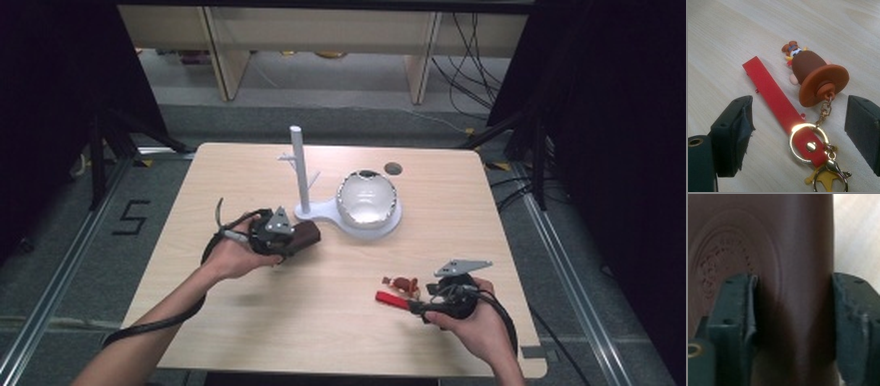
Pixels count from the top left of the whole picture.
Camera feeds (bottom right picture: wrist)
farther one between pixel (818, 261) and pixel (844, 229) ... pixel (844, 229)
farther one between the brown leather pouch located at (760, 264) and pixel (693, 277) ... pixel (693, 277)
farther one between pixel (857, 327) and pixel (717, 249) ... pixel (717, 249)
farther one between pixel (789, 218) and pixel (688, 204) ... pixel (688, 204)
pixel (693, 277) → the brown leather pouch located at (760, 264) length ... 5.9 centimetres
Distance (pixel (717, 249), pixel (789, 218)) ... 4.7 centimetres
